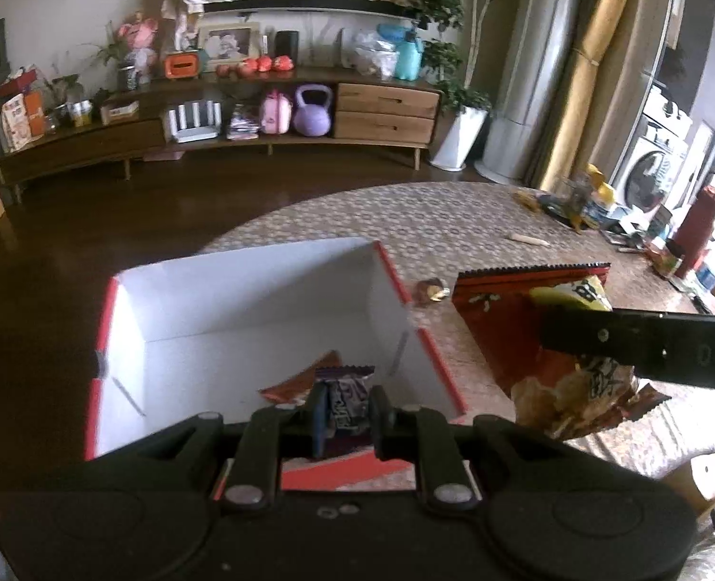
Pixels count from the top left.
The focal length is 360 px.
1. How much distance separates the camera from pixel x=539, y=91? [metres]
1.5 m.
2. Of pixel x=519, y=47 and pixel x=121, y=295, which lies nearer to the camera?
Pixel x=121, y=295, by the look of it.
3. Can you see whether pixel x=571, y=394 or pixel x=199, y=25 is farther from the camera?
Pixel x=199, y=25 is the farther one.
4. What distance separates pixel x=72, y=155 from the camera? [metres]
Somewhere near 1.3 m.
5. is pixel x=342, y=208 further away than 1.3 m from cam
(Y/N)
N
